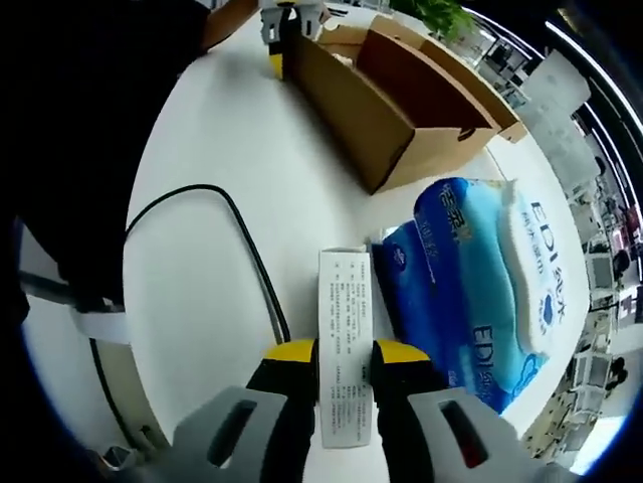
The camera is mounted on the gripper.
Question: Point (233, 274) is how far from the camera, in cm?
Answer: Approximately 16 cm

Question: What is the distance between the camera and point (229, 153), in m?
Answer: Approximately 0.19 m

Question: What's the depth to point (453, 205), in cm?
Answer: Approximately 9 cm

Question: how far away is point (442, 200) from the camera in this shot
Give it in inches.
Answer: Approximately 4 in

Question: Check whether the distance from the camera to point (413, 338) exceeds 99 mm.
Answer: Yes

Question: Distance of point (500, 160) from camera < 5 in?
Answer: No

